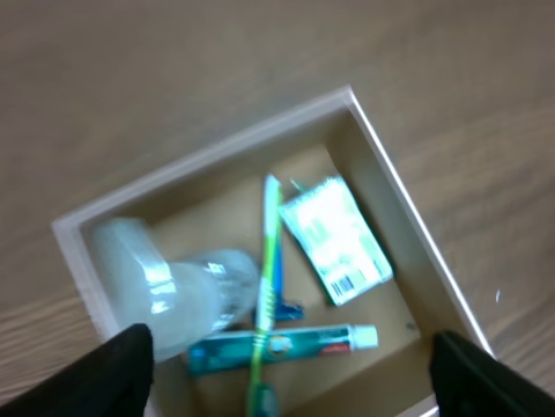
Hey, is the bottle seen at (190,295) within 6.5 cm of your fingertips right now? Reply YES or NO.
NO

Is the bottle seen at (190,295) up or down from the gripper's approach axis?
down

